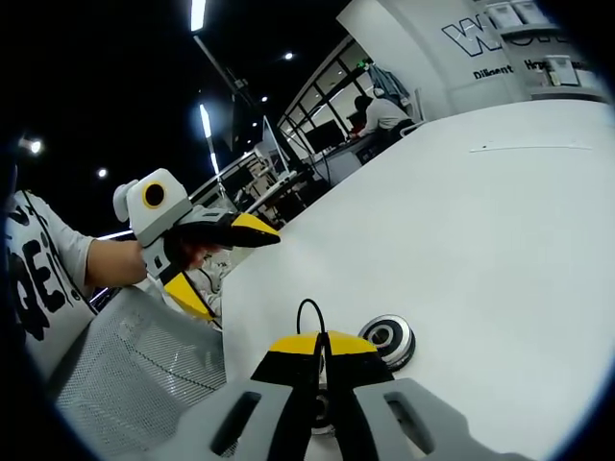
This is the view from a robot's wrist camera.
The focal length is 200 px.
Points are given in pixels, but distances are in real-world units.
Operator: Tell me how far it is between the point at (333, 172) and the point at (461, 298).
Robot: Estimated: 235.0 cm.
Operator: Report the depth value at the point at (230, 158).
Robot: The point at (230, 158) sits about 444.7 cm away.
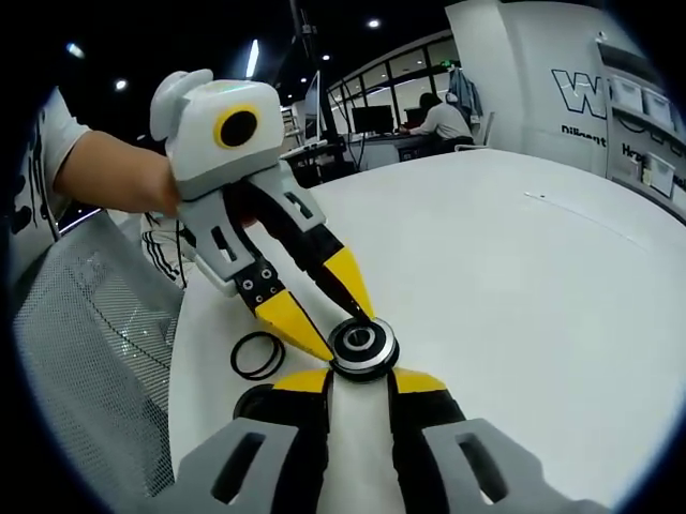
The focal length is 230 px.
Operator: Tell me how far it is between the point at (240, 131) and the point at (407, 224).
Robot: Estimated: 23.3 cm.
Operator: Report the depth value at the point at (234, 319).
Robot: The point at (234, 319) sits about 19.4 cm away.
